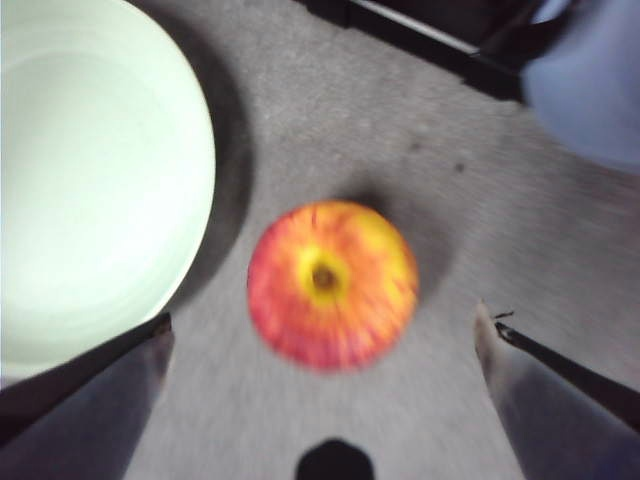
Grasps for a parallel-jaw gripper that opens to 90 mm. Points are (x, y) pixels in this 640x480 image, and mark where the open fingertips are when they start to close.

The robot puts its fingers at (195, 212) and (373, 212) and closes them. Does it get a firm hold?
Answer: No

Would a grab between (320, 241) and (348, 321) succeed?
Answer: No

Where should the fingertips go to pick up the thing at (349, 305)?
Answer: [[296, 191], [373, 375]]

